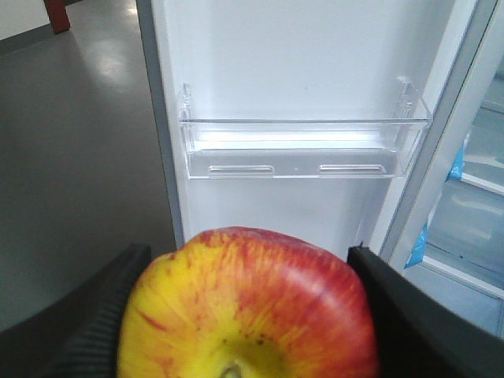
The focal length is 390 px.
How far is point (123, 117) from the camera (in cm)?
255.4
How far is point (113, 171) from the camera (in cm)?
214.0
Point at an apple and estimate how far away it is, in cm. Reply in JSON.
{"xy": [247, 302], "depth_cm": 9.1}
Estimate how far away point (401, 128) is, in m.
0.48
